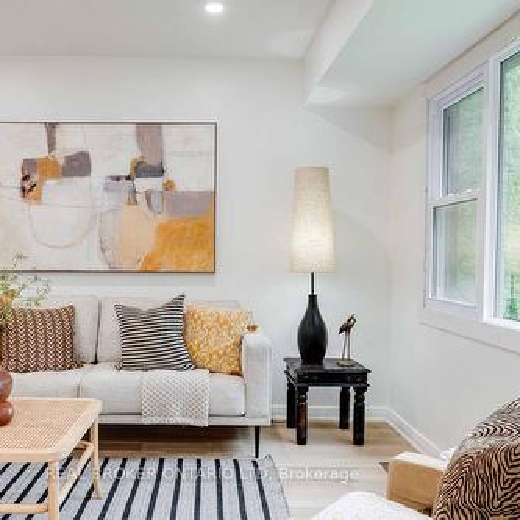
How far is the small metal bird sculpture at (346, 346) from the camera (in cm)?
353.1
